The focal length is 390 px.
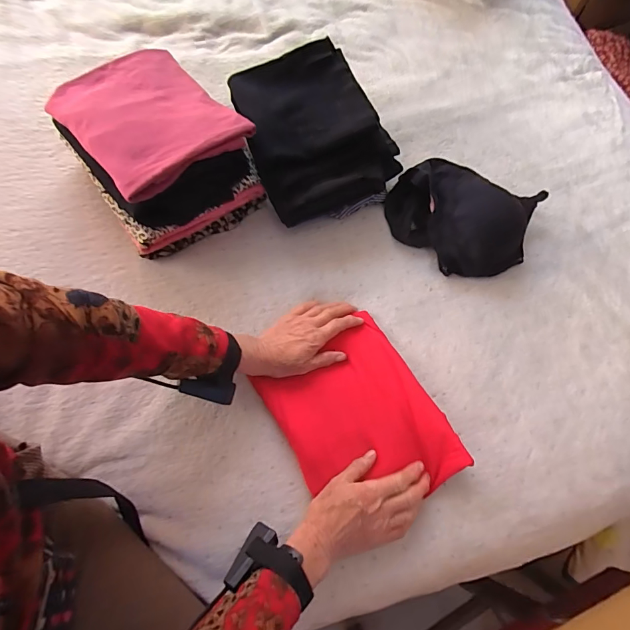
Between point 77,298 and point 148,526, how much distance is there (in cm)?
30.0

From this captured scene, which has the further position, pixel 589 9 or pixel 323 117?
pixel 589 9

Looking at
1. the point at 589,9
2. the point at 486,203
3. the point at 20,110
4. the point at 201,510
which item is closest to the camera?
the point at 201,510

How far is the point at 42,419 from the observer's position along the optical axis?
1.661ft

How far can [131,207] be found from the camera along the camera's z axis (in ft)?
1.633

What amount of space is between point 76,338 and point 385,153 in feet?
1.511

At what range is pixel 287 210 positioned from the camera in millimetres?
556

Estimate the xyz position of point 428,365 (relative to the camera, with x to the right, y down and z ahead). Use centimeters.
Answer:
(15.9, 7.0, 54.0)

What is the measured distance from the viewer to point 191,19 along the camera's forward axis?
0.724m

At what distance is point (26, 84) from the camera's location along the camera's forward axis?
66.9 centimetres

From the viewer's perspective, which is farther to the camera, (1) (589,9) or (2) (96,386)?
(1) (589,9)

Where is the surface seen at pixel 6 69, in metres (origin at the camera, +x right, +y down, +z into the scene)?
(-0.533, -0.424, 0.668)

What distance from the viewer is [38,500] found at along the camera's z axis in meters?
0.381

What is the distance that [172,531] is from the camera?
0.469 meters

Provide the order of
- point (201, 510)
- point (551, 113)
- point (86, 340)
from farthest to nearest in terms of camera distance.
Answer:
point (551, 113) > point (201, 510) > point (86, 340)

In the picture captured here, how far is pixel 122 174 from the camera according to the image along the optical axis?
465mm

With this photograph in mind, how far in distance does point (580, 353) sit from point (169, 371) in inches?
21.83

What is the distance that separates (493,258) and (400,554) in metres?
0.419

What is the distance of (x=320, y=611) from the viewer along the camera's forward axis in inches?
18.03

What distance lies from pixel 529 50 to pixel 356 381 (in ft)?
2.415

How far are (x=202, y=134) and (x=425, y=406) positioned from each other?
0.453 metres

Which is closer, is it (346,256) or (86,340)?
(86,340)

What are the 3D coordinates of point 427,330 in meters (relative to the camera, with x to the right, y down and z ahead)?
(0.161, 0.022, 0.553)
